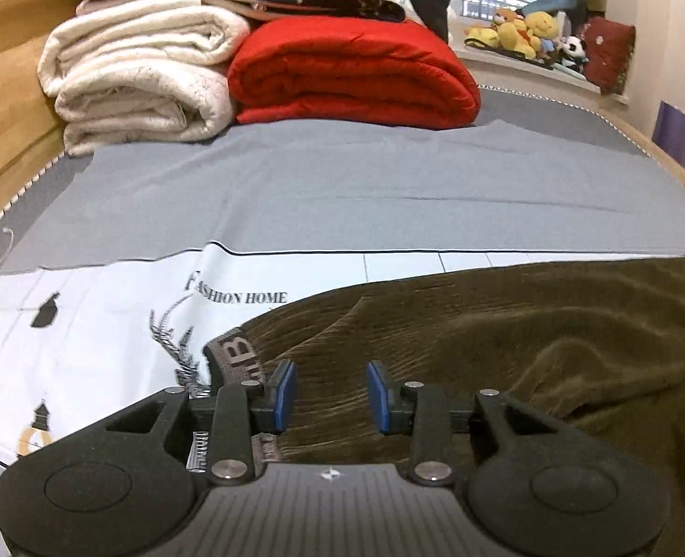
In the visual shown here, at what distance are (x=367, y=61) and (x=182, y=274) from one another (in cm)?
56.7

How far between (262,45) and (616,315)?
0.793 m

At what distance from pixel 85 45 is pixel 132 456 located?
99.7 centimetres

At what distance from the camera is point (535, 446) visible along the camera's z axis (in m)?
0.062

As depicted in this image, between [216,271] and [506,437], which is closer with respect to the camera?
[506,437]

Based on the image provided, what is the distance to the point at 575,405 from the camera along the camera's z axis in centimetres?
25.6

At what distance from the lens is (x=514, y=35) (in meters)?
1.109

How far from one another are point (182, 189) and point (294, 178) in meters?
0.198

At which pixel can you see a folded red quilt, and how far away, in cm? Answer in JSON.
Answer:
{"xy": [353, 81], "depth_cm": 67.5}

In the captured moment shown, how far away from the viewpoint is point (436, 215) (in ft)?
1.651

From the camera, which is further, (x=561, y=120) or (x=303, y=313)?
(x=561, y=120)

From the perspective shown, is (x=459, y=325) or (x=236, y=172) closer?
(x=459, y=325)

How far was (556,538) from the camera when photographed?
3.6 cm

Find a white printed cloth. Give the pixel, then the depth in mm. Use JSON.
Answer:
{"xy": [92, 318], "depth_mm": 347}

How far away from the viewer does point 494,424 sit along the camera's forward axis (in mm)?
76

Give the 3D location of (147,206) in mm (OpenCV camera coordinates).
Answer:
(-331, -124, 518)

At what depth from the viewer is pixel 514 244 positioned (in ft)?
1.509

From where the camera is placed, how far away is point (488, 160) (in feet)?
2.127

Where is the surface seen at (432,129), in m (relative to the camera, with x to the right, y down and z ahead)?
(0.208, -0.345, 0.739)
